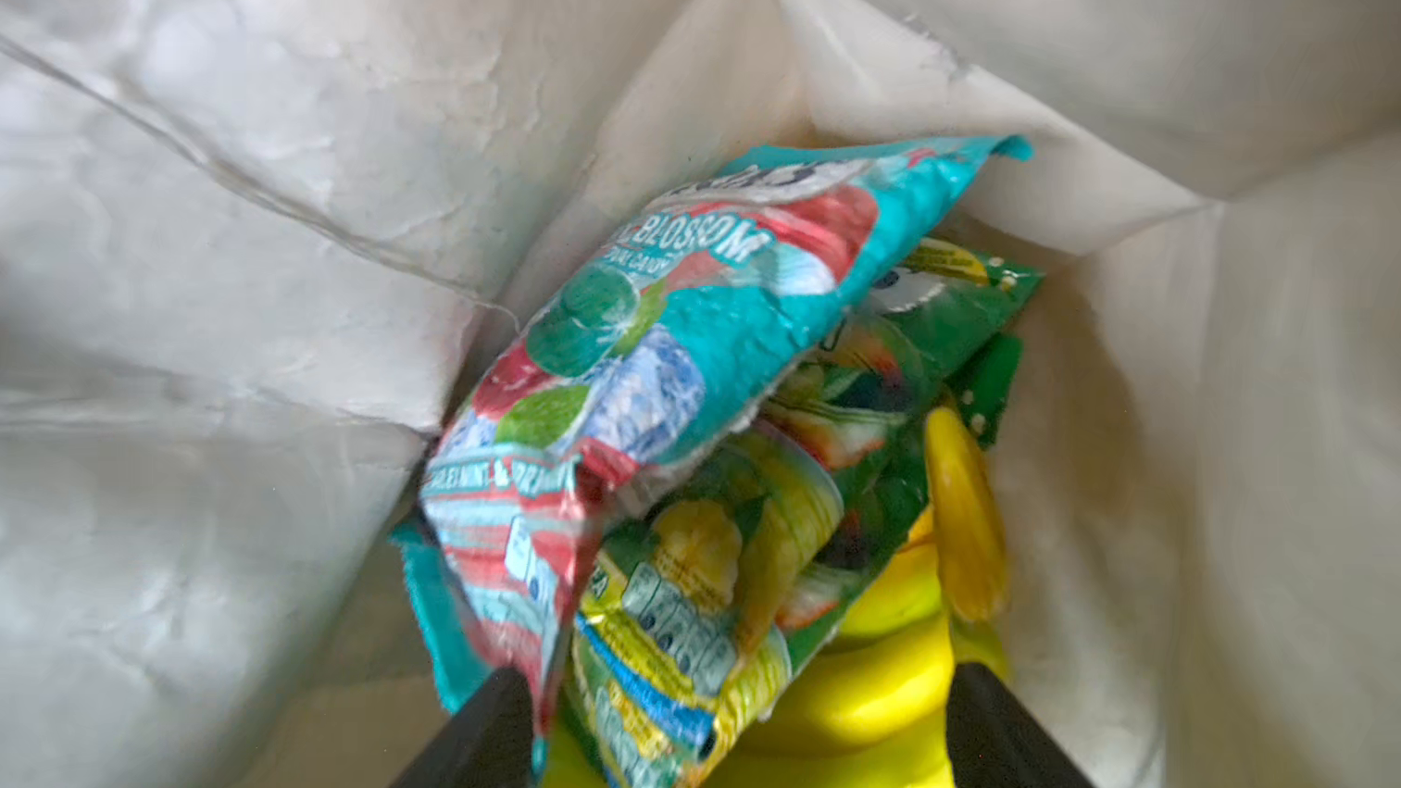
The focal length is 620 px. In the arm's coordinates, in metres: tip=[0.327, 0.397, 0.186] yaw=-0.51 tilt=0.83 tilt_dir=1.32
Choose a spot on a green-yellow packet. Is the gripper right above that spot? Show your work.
Green-yellow packet: at (726, 574)
Where the gripper would land: (805, 651)
Offset right in the picture ~ -0.016 m
Offset up in the picture ~ 0.016 m
Picture right, in the arm's axes = (cos(yaw), sin(yaw)) = (cos(-0.51), sin(-0.51)) = (0.873, -0.488)
Picture up, in the arm's axes = (-sin(yaw), cos(yaw)) = (0.488, 0.873)
Move = offset right * picture right + offset up * picture up = -0.016 * (0.873, -0.488) + 0.016 * (0.488, 0.873) = (-0.006, 0.022) m
Target = tip + move = (0.327, 0.397) + (-0.006, 0.022) = (0.321, 0.419) m
Distance to move = sqrt((-0.006)**2 + 0.022**2) = 0.023 m
Lined up (within 0.02 m)? 0.023 >= 0.02, so no
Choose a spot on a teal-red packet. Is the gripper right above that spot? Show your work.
Teal-red packet: at (649, 372)
Where the gripper would land: (805, 651)
Offset right in the picture ~ -0.019 m
Offset up in the picture ~ 0.052 m
Picture right, in the arm's axes = (cos(yaw), sin(yaw)) = (cos(-0.51), sin(-0.51)) = (0.873, -0.488)
Picture up, in the arm's axes = (-sin(yaw), cos(yaw)) = (0.488, 0.873)
Move = offset right * picture right + offset up * picture up = -0.019 * (0.873, -0.488) + 0.052 * (0.488, 0.873) = (0.009, 0.055) m
Target = tip + move = (0.327, 0.397) + (0.009, 0.055) = (0.336, 0.452) m
Distance to move = sqrt(0.009**2 + 0.055**2) = 0.056 m
Lined up (within 0.02 m)? 0.056 >= 0.02, so no
